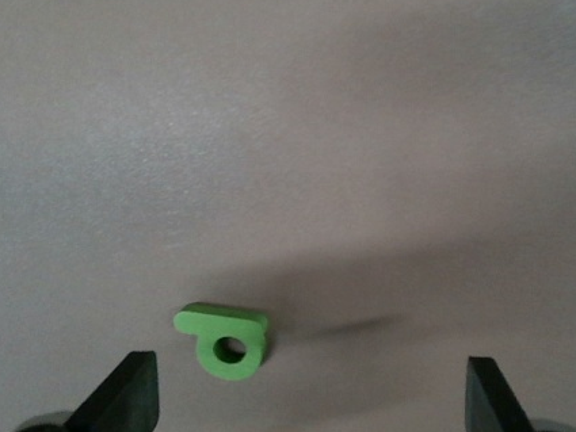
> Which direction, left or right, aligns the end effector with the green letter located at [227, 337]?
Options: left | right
left
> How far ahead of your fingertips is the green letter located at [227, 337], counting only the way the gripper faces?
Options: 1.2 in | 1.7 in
1.2 in
